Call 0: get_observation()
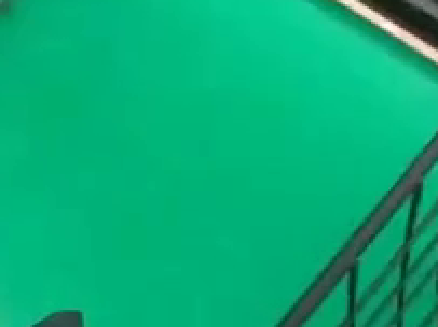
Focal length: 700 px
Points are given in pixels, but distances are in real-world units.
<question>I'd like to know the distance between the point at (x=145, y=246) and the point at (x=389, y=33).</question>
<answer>about 16.2 cm</answer>
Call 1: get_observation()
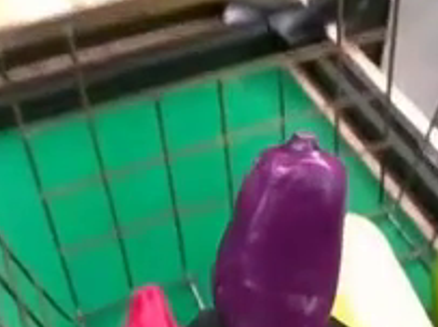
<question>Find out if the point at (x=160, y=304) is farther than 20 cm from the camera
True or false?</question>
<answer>true</answer>
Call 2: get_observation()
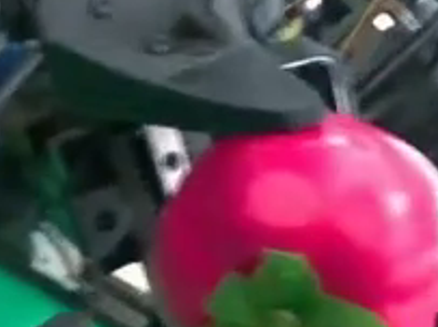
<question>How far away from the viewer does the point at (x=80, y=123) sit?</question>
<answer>about 21.0 cm</answer>
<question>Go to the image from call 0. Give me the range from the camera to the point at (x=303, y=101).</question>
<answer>about 34.3 cm</answer>
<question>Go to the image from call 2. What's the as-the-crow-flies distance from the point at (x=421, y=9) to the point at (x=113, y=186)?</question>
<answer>about 514.1 cm</answer>
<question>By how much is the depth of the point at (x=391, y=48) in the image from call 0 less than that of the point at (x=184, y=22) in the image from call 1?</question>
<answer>7.3 cm</answer>
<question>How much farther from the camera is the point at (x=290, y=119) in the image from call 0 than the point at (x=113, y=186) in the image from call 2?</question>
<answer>12.2 cm</answer>
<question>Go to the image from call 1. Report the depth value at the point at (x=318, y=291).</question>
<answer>about 8.7 cm</answer>
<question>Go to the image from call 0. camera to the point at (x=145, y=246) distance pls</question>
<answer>about 31.1 cm</answer>
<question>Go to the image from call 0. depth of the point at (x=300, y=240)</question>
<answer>about 31.1 cm</answer>
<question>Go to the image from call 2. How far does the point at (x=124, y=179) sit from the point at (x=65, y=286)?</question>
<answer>about 44.2 cm</answer>
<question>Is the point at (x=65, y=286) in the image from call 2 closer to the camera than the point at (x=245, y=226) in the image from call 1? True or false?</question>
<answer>false</answer>
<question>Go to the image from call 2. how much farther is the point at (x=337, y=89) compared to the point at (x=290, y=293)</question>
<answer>about 13.3 cm</answer>
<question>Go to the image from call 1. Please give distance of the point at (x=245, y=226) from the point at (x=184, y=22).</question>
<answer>about 35.3 cm</answer>
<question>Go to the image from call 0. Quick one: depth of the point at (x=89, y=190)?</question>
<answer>about 32.4 cm</answer>
